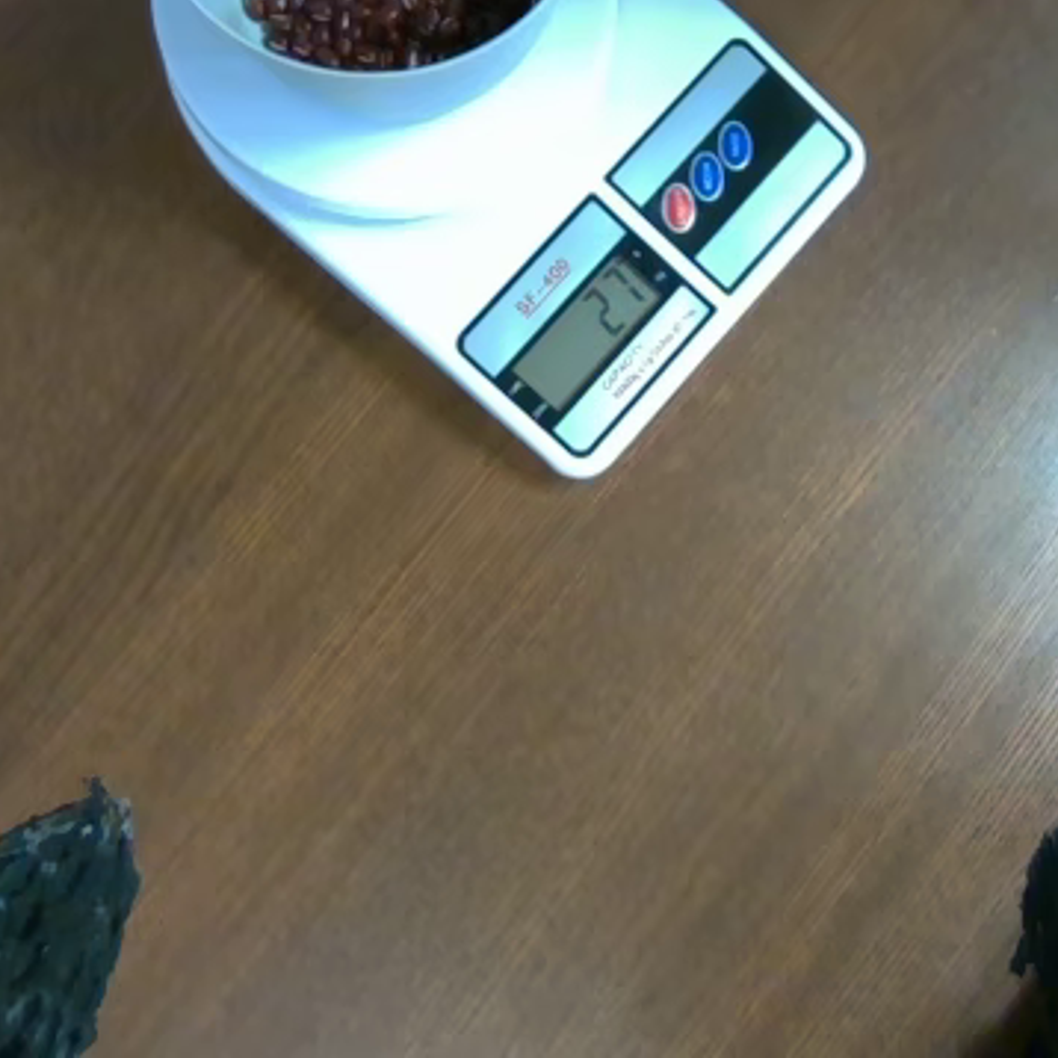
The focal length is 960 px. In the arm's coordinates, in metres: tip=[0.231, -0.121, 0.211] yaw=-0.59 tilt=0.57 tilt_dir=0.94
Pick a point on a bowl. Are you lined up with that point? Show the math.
Bowl: pixel (394, 96)
Spot straight below the gripper: (575, 705)
Offset right in the image ≈ -0.053 m
Offset up in the image ≈ 0.170 m
Image right, in the arm's axes = (cos(yaw), sin(yaw)) = (cos(-0.59), sin(-0.59)) = (0.831, -0.556)
Image up, in the arm's axes = (-sin(yaw), cos(yaw)) = (0.556, 0.831)
Move = offset right × image right + offset up × image up = -0.053 × (0.831, -0.556) + 0.170 × (0.556, 0.831) = (0.050, 0.171) m
Target = tip + move = (0.231, -0.121) + (0.050, 0.171) = (0.281, 0.050) m
Distance to move = √(0.050² + 0.171²) = 0.178 m
Lined up (within 0.02 m)? 0.178 ≥ 0.02, so no
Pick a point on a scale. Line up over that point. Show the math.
Scale: pixel (565, 226)
Spot straight below the gripper: (575, 705)
Offset right in the image ≈ -0.005 m
Offset up in the image ≈ 0.153 m
Image right, in the arm's axes = (cos(yaw), sin(yaw)) = (cos(-0.59), sin(-0.59)) = (0.831, -0.556)
Image up, in the arm's axes = (-sin(yaw), cos(yaw)) = (0.556, 0.831)
Move = offset right × image right + offset up × image up = -0.005 × (0.831, -0.556) + 0.153 × (0.556, 0.831) = (0.081, 0.130) m
Target = tip + move = (0.231, -0.121) + (0.081, 0.130) = (0.312, 0.009) m
Distance to move = √(0.081² + 0.130²) = 0.153 m
Lined up before the move (within 0.02 m)? 0.153 ≥ 0.02, so no
